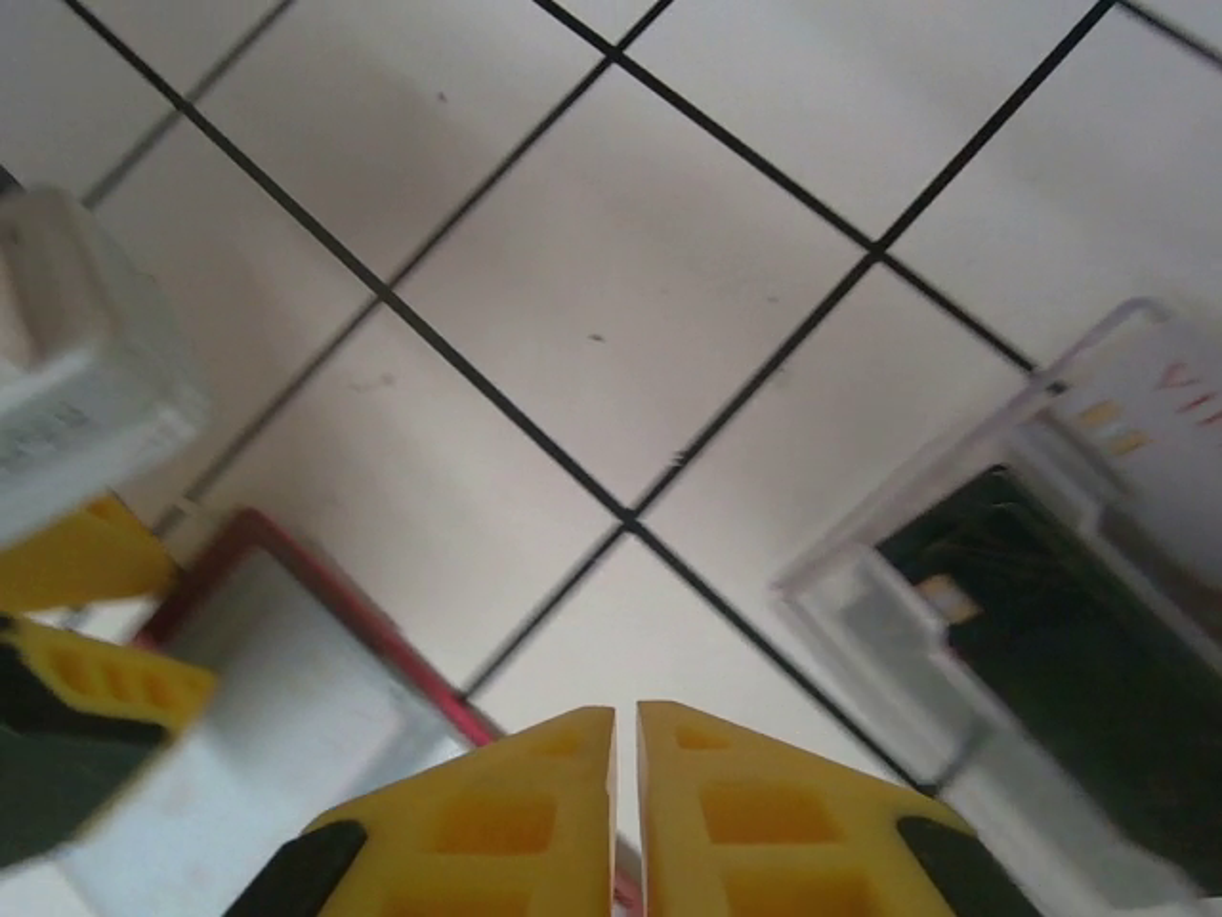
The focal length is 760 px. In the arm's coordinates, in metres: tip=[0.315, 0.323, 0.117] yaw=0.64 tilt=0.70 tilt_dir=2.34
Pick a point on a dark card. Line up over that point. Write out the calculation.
Dark card: at (1051, 640)
Where the gripper would land: (671, 693)
Gap right in the picture ≈ 0.078 m
Gap up in the picture ≈ 0.012 m
Picture right, in the arm's axes = (cos(yaw), sin(yaw)) = (cos(0.64), sin(0.64)) = (0.802, 0.597)
Picture up, in the arm's axes = (-sin(yaw), cos(yaw)) = (-0.597, 0.802)
Move = gap right × picture right + gap up × picture up = 0.078 × (0.802, 0.597) + 0.012 × (-0.597, 0.802) = (0.055, 0.056) m
Goal = tip + move = (0.315, 0.323) + (0.055, 0.056) = (0.370, 0.379) m
Distance to move = √(0.055² + 0.056²) = 0.078 m
Lined up before the move (within 0.02 m)? 0.078 ≥ 0.02, so no
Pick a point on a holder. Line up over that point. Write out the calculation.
Holder: at (289, 717)
Where the gripper would land: (671, 693)
Gap right in the picture ≈ -0.099 m
Gap up in the picture ≈ -0.005 m
Picture right, in the arm's axes = (cos(yaw), sin(yaw)) = (cos(0.64), sin(0.64)) = (0.802, 0.597)
Picture up, in the arm's axes = (-sin(yaw), cos(yaw)) = (-0.597, 0.802)
Move = gap right × picture right + gap up × picture up = -0.099 × (0.802, 0.597) + (-0.005) × (-0.597, 0.802) = (-0.076, -0.063) m
Goal = tip + move = (0.315, 0.323) + (-0.076, -0.063) = (0.239, 0.260) m
Distance to move = √((-0.076)² + (-0.063)²) = 0.099 m
Lined up before the move (within 0.02 m)? 0.099 ≥ 0.02, so no
